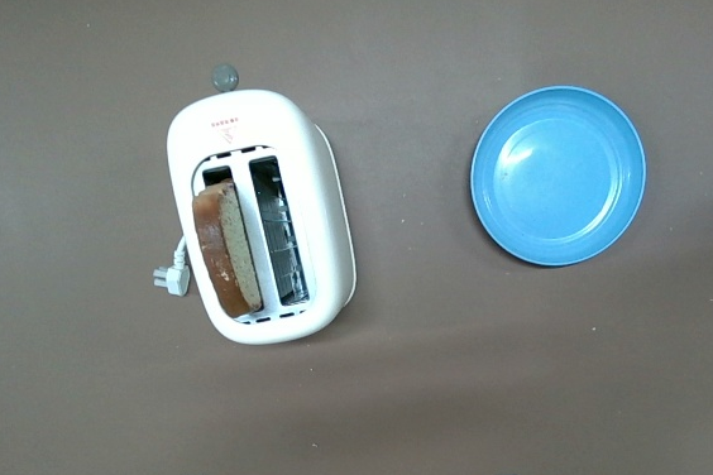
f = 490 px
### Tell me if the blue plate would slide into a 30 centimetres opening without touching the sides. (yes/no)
yes

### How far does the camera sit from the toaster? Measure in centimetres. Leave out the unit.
42.9

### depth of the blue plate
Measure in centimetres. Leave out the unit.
56.7

